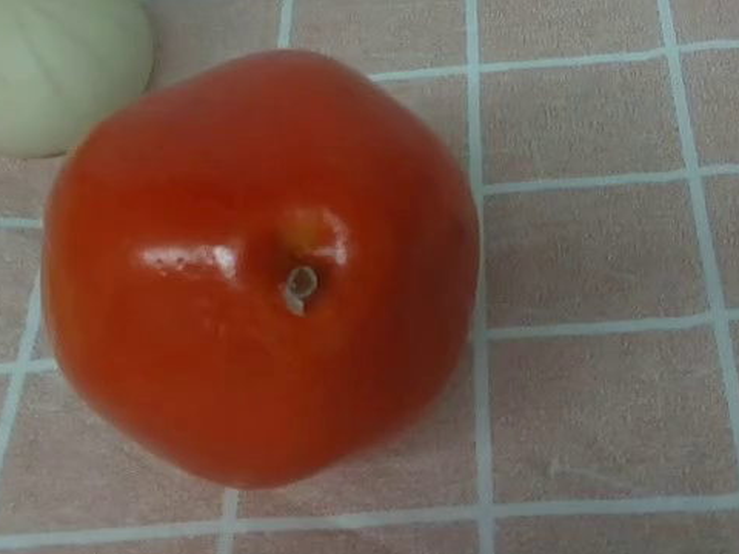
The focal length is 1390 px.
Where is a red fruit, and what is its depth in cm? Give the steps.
Pixel: (257, 222)
Edges: (59, 364), (464, 175)
Apparent span = √((464 − 59)² + (364 − 175)²) = 447 px
True span ≈ 7.8 cm
Depth = focal length × true span ÷ apparent span = 1390 × 7.8 ÷ 447 = 24.3 cm
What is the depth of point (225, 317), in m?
0.225
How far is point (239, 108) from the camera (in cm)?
24.4
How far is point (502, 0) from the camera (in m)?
0.360
